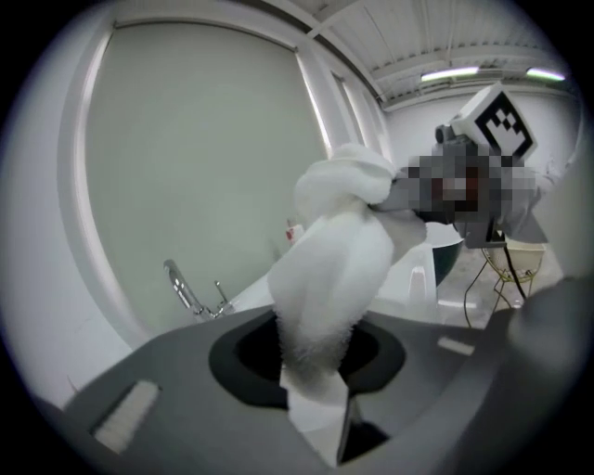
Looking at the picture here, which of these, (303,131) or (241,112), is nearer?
(241,112)

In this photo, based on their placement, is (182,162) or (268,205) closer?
(182,162)

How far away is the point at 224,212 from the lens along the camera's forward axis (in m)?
0.52

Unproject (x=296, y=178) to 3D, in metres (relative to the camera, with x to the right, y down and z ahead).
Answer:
(-0.016, -0.327, 0.790)

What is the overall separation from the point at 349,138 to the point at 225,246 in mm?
1198

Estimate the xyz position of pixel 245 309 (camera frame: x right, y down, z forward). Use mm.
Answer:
(-164, 232, 381)

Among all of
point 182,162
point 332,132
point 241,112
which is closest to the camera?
point 182,162

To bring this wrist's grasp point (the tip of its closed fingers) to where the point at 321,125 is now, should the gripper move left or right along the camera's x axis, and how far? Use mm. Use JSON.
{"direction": "right", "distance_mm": 180}

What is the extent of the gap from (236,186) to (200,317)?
49.2 centimetres

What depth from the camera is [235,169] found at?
1.765 ft

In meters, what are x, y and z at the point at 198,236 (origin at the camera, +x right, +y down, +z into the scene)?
(-0.371, 0.008, 0.447)

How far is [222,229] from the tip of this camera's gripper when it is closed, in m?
0.51

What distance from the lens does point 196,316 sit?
274 millimetres

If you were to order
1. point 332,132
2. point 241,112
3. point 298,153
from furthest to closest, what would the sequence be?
point 332,132
point 298,153
point 241,112

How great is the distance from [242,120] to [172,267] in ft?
2.31

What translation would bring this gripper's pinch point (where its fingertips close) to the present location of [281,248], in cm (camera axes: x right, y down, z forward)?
(-9.9, 2.1, 60.6)

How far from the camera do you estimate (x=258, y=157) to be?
2.010ft

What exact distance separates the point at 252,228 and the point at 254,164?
0.30m

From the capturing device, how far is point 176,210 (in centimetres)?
39.3

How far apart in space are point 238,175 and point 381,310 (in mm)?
674

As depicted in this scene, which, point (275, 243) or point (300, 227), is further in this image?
point (275, 243)

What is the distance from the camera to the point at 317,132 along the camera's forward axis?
94.2cm

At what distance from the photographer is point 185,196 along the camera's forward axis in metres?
0.41

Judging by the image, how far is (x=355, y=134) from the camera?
1.07 metres

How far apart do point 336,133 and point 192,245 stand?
4.204 ft

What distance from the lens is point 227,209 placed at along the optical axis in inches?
20.70

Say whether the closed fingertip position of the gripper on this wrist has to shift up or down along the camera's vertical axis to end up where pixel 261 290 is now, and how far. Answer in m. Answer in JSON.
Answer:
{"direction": "down", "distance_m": 0.138}
